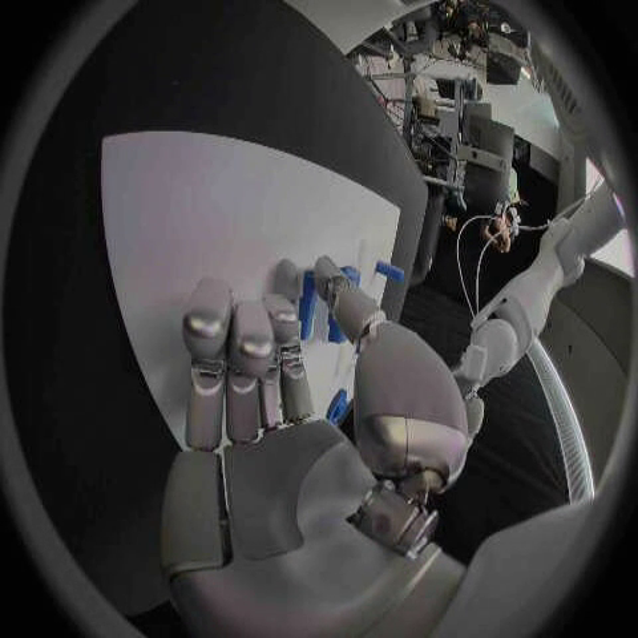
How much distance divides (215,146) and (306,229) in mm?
77

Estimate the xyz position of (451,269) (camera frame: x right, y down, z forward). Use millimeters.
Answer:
(2147, -609, 2269)

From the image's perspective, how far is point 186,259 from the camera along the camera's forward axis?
72 mm

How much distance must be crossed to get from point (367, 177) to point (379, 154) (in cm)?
3.8

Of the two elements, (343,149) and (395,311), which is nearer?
(343,149)

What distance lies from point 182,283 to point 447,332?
2.382m

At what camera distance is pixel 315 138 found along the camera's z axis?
0.106m

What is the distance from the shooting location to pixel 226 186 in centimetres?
7.4

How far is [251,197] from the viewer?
0.087 meters

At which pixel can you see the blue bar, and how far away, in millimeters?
[307, 302], 143 millimeters

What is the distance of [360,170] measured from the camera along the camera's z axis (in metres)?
0.161

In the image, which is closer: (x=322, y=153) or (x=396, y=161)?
(x=322, y=153)

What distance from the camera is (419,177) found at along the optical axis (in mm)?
344

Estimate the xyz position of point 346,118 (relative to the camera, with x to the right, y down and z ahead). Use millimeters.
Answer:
(28, -141, 119)

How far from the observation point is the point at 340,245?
166 millimetres

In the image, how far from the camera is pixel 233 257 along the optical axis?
0.091 m

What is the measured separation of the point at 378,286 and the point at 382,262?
0.065 m

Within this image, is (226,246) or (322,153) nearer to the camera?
(226,246)
